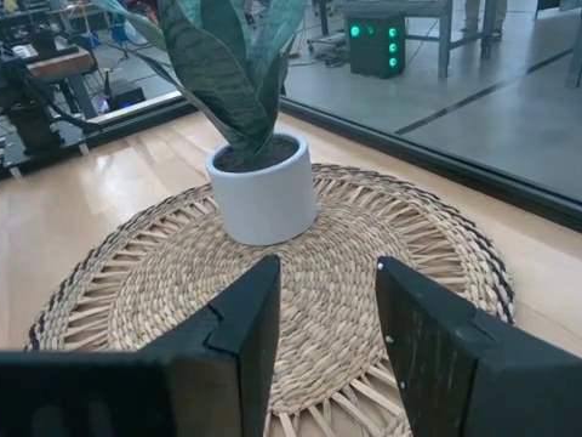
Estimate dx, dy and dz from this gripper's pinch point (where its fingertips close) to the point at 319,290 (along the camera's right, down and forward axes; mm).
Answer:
(12, 39, 200)

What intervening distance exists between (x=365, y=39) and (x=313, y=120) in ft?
8.627

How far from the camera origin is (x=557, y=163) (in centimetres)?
171.3

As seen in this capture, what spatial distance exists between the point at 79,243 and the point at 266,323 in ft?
1.373

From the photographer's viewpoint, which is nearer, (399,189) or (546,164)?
(399,189)

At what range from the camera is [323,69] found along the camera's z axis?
138.31 inches

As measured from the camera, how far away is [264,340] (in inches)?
3.26

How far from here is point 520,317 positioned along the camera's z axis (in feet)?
0.864

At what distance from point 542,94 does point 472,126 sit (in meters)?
0.625

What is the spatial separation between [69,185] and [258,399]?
0.593m

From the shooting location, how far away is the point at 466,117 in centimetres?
223.7

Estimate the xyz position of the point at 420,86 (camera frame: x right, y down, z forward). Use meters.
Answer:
(0.920, -0.937, 2.760)

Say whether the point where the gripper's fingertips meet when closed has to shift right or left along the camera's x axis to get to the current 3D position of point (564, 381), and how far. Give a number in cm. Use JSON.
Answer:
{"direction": "right", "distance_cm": 2.0}

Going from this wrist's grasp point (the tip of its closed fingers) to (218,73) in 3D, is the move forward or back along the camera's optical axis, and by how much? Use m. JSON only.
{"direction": "forward", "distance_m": 0.164}

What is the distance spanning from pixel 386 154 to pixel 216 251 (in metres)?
0.248

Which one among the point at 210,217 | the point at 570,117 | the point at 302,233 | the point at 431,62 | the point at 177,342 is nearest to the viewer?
the point at 177,342

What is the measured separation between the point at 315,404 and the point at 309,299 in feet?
0.285

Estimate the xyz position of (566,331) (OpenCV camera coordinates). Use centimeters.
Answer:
(17.8, 7.3, 25.0)

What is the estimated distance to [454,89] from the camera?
2618 millimetres

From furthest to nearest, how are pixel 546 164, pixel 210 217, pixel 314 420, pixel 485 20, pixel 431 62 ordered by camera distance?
pixel 431 62
pixel 485 20
pixel 546 164
pixel 210 217
pixel 314 420

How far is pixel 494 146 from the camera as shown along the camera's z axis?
1916 millimetres

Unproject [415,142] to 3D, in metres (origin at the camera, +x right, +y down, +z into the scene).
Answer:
(0.150, -0.092, 0.470)

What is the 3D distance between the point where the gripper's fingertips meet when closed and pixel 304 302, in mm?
197

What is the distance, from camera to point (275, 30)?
0.990 feet

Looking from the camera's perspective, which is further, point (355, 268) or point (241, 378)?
point (355, 268)

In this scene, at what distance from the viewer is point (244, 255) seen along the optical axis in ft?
1.186
